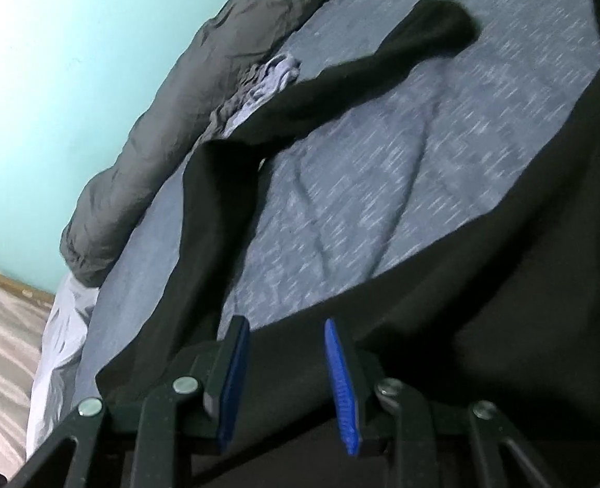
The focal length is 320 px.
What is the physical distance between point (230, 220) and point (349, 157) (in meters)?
0.14

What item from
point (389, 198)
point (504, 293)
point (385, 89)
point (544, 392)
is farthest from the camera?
point (385, 89)

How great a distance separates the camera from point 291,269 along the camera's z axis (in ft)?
0.87

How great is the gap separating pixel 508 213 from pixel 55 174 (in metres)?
1.55

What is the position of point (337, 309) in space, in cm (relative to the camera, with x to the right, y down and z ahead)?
(2.2, 3.8, 18.4)

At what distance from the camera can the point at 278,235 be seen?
0.993 feet

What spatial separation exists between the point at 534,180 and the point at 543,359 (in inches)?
3.13

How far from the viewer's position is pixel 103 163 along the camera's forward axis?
3.630 ft

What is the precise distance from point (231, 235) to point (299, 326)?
15.9cm

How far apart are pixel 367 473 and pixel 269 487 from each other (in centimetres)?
7.8

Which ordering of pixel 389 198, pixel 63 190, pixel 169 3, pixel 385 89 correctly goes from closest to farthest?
1. pixel 389 198
2. pixel 385 89
3. pixel 169 3
4. pixel 63 190

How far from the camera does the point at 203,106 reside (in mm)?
744

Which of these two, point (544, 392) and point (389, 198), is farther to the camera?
point (389, 198)

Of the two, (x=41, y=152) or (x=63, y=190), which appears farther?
(x=63, y=190)

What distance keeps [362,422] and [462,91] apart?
0.765 feet

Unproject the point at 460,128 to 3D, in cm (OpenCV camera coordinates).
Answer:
(11.2, -8.0, 19.1)

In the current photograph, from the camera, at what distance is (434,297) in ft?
0.43

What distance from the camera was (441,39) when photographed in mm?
214

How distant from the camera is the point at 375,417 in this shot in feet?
0.23

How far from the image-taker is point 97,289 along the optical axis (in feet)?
3.76

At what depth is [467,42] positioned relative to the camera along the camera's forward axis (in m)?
0.21

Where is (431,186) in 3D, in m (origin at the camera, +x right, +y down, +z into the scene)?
(0.085, -0.037, 0.193)

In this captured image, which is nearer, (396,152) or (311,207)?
(396,152)
